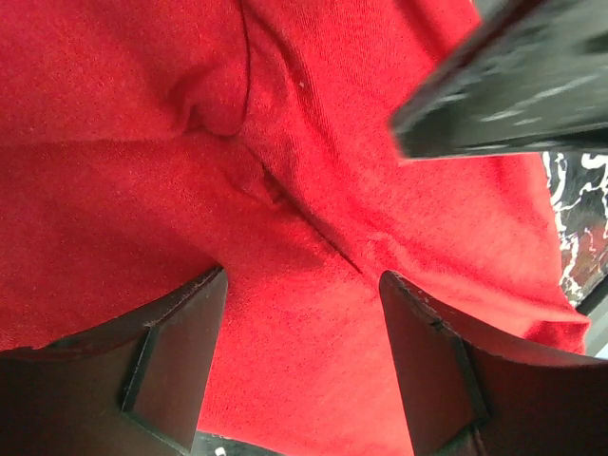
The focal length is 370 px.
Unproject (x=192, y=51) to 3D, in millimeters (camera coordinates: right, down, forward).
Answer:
(-33, -52, 106)

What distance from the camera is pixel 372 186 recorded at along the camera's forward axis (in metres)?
0.17

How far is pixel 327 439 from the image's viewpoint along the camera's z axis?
0.24m

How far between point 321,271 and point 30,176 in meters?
0.11

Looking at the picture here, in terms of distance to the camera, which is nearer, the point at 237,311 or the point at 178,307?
the point at 178,307

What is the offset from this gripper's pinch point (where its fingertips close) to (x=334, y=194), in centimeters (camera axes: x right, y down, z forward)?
(1.4, -3.5, 0.5)

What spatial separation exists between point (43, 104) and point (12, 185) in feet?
0.08

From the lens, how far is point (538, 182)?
0.711ft

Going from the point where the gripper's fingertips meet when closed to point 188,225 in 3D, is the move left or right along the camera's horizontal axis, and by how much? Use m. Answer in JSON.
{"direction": "left", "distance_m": 0.040}

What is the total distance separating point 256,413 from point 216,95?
162 mm

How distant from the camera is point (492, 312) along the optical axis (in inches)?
10.16

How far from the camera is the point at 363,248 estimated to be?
0.552ft

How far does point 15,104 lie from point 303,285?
0.388 feet

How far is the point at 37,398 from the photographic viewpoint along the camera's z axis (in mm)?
52

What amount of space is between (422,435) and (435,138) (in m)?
0.08

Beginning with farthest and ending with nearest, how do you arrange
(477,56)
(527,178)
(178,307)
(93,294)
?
1. (527,178)
2. (93,294)
3. (178,307)
4. (477,56)

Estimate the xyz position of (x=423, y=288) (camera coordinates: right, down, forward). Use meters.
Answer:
(0.066, 0.032, 0.206)

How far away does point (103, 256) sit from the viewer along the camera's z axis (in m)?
0.12

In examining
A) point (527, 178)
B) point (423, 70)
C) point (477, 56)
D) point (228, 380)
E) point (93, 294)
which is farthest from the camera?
point (527, 178)

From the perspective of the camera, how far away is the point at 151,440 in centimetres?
8.4

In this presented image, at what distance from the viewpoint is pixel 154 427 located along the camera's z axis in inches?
3.34

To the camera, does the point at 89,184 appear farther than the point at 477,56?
Yes

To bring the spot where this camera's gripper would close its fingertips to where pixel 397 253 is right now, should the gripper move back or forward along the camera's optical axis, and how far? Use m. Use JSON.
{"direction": "forward", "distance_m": 0.032}

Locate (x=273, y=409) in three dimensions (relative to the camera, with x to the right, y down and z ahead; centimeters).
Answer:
(-1.8, 9.8, 20.3)

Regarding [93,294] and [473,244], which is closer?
[93,294]

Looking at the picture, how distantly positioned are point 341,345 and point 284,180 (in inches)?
4.35

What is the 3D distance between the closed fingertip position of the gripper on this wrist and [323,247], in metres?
0.02
